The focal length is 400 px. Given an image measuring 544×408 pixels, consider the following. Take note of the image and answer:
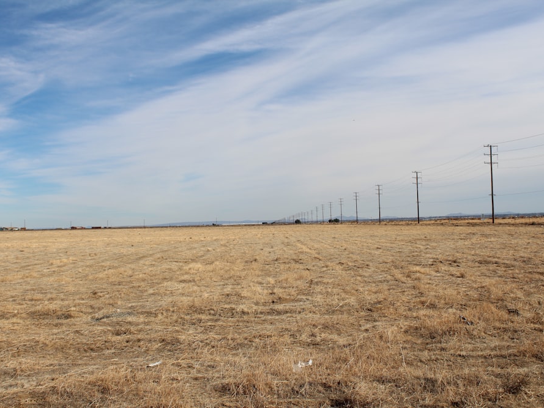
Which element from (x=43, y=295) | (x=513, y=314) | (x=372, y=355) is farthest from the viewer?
(x=43, y=295)

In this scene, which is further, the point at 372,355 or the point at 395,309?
the point at 395,309

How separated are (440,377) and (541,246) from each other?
24498mm

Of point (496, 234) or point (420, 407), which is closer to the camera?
point (420, 407)

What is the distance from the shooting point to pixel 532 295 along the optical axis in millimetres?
10947

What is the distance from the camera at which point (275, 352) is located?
22.9ft

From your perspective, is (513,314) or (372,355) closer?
(372,355)

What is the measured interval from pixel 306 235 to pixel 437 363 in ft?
171

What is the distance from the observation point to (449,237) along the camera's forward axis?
39577 mm

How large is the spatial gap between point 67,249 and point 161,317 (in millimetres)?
30084

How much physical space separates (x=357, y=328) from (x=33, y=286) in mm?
12599

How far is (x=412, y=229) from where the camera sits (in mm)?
67663

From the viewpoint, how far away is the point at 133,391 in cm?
542

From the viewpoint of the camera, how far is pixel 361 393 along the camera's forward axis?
16.9ft

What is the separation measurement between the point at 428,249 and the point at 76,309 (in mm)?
21990

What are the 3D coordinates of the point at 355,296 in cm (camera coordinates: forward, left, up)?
(1147, -243, -270)

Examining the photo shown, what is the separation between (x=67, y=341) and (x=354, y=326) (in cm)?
580

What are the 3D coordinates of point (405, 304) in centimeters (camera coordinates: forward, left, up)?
(1031, -349, -263)

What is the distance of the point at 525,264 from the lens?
17.2 metres

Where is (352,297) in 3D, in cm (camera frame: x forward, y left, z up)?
(1140, -233, -270)

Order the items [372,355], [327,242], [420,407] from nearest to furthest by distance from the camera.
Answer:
[420,407]
[372,355]
[327,242]

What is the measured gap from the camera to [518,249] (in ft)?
79.1

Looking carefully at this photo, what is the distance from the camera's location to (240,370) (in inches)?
239
